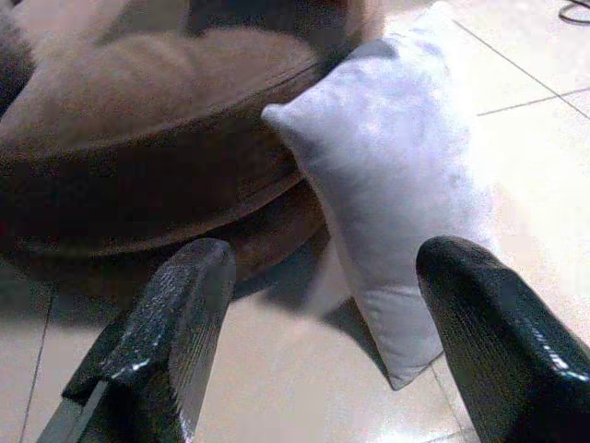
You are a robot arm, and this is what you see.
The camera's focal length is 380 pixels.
Which one is deeper in the image, pixel <299, 227> or pixel <480, 190>? Reply in plain English. That's pixel <299, 227>.
I need the actual distance from pixel <446, 125> to the grey pillow seen at <396, 185>, not the on-screen one. In inches, please. Reply in plain English. Around 3.3 inches, point to point.
What depth would a depth sensor at the camera report for the grey pillow seen at <396, 185>? In inches, please. Reply in plain English. Depth: 14.7 inches.
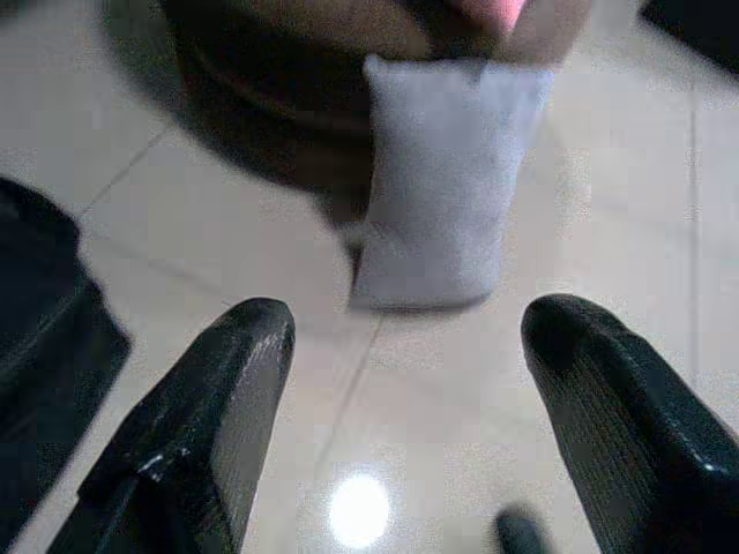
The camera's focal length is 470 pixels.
Which one is deeper in the image, pixel <57, 454> or pixel <21, 119>? Reply in plain English. That's pixel <21, 119>.
I need the actual distance from pixel <21, 119> to the grey pillow seen at <440, 172>, not the on-screen one. In inches, please. Reply in plain English. Around 31.3 inches, point to point.
What depth would a depth sensor at the camera report for the grey pillow seen at <440, 172>? In inches, please. Reply in plain English. Depth: 26.2 inches.
